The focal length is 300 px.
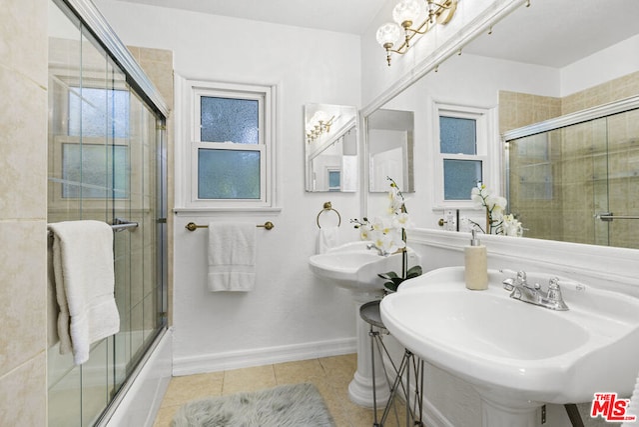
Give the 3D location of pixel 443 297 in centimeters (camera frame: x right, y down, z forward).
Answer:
(41, 28, 98)

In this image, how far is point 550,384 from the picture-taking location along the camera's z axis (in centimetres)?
49

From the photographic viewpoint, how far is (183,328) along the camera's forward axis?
193 centimetres

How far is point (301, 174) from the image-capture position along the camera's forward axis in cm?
211

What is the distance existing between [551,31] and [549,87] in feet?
0.59

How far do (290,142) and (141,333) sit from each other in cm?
144

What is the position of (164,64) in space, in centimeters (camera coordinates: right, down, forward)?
(-99, -95, 189)

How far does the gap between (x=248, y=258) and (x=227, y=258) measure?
0.13 m

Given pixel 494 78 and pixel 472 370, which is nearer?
pixel 472 370

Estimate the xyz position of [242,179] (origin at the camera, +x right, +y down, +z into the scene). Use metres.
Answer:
(-0.54, -0.24, 2.07)

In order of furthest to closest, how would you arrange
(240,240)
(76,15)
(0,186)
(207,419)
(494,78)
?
(240,240)
(207,419)
(494,78)
(76,15)
(0,186)

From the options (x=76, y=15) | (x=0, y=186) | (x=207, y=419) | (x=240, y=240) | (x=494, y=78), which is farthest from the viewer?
(x=240, y=240)

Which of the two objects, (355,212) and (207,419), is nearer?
(207,419)

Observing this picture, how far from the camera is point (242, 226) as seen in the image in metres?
1.94

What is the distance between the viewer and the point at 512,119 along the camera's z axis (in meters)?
1.06

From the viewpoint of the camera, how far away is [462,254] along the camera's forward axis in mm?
1274

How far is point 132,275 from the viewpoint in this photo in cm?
147

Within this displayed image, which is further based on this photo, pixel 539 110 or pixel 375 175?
pixel 375 175

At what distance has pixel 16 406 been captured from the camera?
20.7 inches

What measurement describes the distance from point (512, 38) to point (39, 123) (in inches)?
55.2

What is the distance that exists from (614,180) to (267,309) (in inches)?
73.5

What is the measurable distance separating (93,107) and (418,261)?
158 cm

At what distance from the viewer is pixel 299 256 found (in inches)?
83.1
